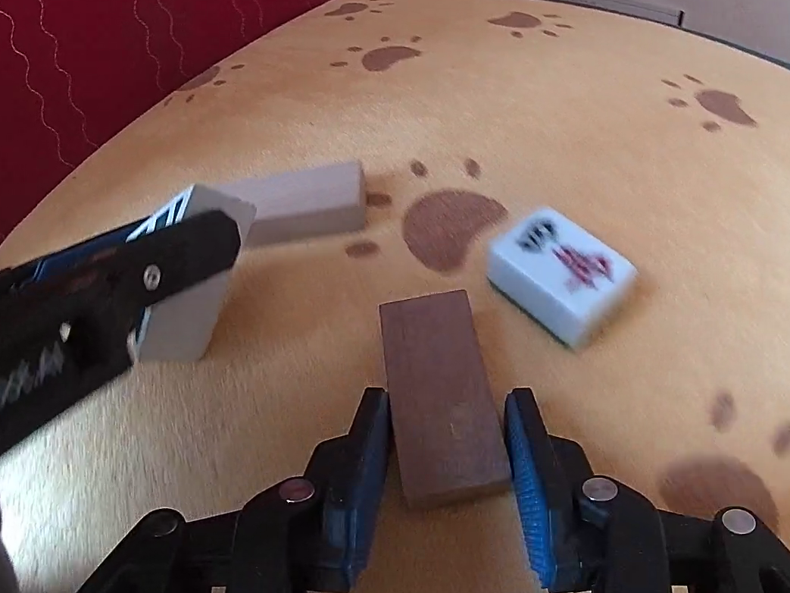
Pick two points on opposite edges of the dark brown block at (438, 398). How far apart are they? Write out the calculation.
Physical size ≈ 2.5 cm
Opposite edges: (392, 407), (490, 390)
Size in the image = sqrt((490 - 392)^2 + (407 - 390)^2) = 99 px
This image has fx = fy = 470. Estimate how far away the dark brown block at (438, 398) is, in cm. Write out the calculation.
Distance = focal length * physical size / size in the image = 470 * 2.5 / 99 = 11.9 cm
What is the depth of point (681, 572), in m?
0.061
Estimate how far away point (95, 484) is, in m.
0.111
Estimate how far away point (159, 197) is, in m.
0.205
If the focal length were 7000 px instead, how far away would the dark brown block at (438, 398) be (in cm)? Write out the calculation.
Distance = focal length * physical size / size in the image = 7000 * 2.5 / 99 = 176.8 cm
